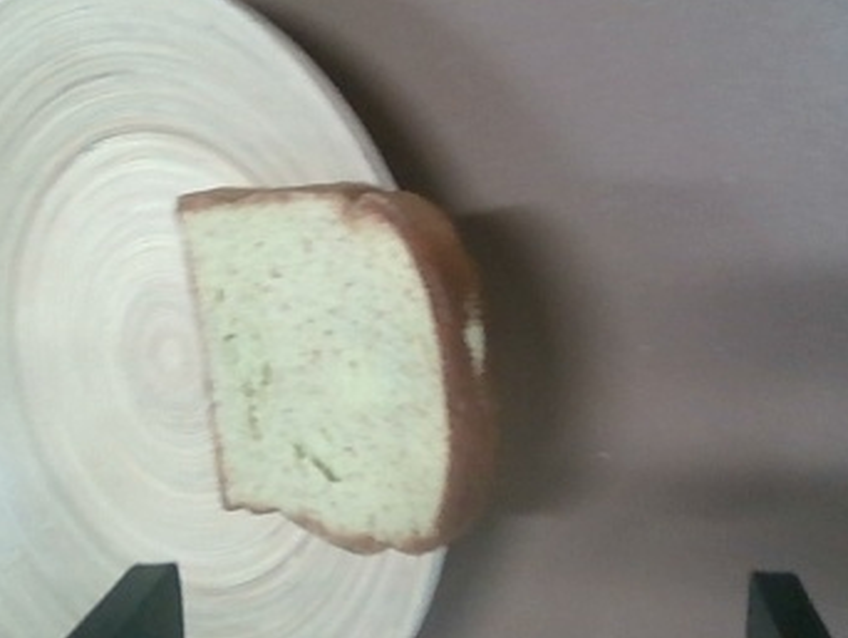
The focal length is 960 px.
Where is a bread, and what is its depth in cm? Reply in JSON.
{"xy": [333, 368], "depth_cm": 28.2}
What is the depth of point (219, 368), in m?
0.336
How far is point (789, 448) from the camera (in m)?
0.279
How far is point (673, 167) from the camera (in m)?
0.287
